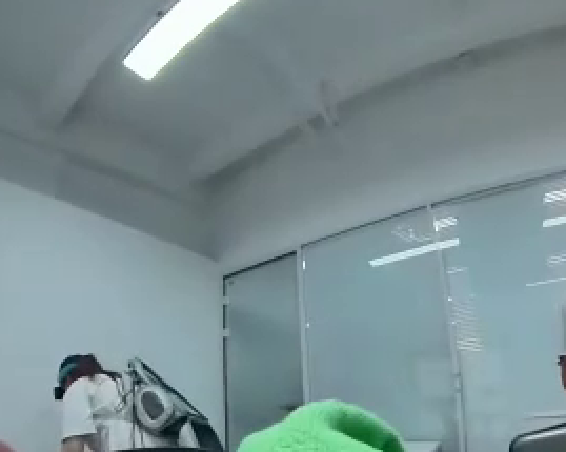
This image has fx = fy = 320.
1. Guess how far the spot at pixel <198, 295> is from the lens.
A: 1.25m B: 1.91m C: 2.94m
C
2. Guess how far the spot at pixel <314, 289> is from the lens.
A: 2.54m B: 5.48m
A
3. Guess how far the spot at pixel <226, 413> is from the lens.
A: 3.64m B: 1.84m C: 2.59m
C
